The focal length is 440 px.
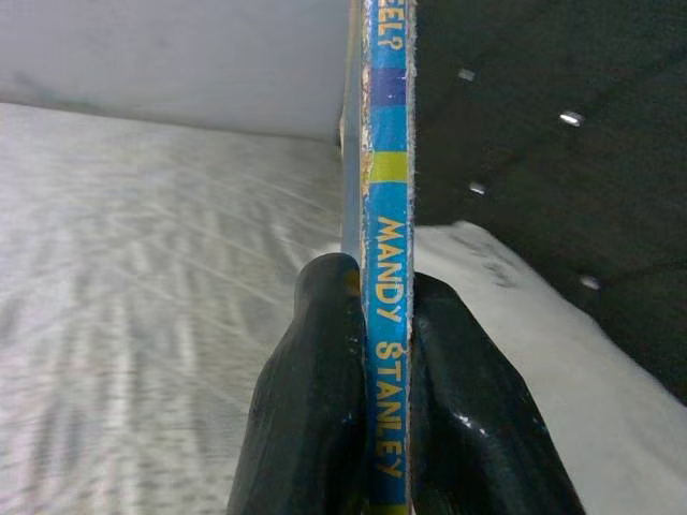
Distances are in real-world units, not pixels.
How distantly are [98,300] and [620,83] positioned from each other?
0.76m

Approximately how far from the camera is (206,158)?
1.06 metres

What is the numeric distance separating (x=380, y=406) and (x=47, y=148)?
109.5 centimetres

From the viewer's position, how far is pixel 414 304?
7.5 centimetres

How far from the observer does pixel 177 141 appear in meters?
1.10

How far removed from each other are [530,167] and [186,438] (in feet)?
2.07

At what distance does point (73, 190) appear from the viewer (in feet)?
2.63

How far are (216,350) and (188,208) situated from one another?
0.38 metres

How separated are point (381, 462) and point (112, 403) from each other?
50.1cm

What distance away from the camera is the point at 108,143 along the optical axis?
1000mm

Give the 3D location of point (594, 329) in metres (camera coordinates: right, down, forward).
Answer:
(0.293, 0.086, 0.520)

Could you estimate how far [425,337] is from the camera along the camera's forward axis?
0.07 metres

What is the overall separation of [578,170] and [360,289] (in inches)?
25.90

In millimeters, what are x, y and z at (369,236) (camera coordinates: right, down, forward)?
(3, -3, 70)

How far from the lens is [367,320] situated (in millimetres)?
69

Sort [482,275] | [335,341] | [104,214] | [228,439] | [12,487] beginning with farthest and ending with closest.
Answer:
[104,214]
[482,275]
[228,439]
[12,487]
[335,341]

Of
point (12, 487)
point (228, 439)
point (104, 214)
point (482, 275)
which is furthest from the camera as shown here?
point (104, 214)

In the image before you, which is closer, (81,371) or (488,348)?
(488,348)

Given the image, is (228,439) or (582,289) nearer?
(228,439)

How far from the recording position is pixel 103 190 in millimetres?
829

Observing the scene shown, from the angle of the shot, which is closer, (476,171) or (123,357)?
(123,357)

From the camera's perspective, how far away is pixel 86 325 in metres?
0.55

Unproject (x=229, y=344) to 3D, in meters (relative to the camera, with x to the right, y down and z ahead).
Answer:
(-0.164, 0.117, 0.585)
